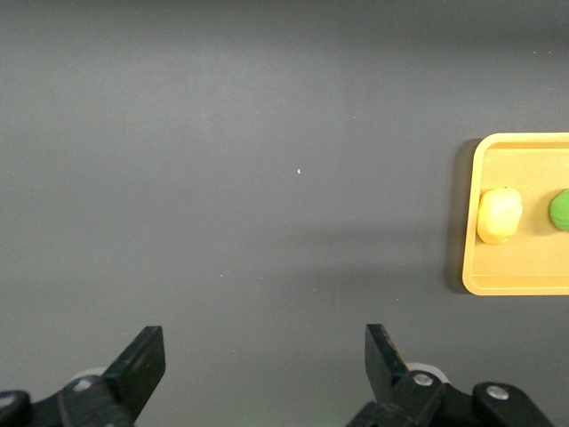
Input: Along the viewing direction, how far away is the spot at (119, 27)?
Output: About 51.4 cm.
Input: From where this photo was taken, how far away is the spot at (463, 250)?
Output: 58.1 cm, roughly.
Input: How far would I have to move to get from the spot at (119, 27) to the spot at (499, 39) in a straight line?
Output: Roughly 57.3 cm.
